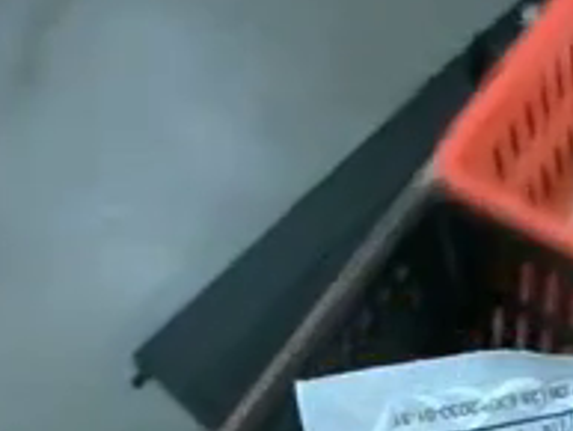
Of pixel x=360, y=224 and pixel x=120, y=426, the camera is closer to pixel x=360, y=224.
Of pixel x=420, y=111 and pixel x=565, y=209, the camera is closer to pixel x=565, y=209.
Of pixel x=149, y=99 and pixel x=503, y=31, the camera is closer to pixel x=503, y=31.
